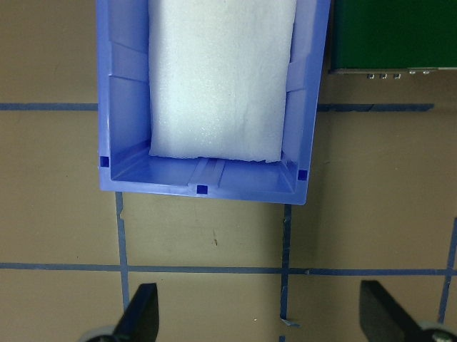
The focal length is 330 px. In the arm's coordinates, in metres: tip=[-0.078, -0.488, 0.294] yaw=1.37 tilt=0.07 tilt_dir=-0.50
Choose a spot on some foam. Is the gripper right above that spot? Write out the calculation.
Foam: pixel (219, 53)
Spot straight below the gripper: (247, 201)
Gap right in the picture ≈ -0.028 m
Gap up in the picture ≈ 0.152 m
Picture right, in the arm's axes = (cos(yaw), sin(yaw)) = (cos(1.37), sin(1.37)) = (0.199, 0.980)
Picture up, in the arm's axes = (-sin(yaw), cos(yaw)) = (-0.980, 0.199)
Move = gap right × picture right + gap up × picture up = -0.028 × (0.199, 0.980) + 0.152 × (-0.980, 0.199) = (-0.155, 0.003) m
Goal = tip + move = (-0.078, -0.488) + (-0.155, 0.003) = (-0.233, -0.485) m
Distance to move = √((-0.155)² + 0.003²) = 0.155 m
Lined up (within 0.02 m)? 0.155 ≥ 0.02, so no
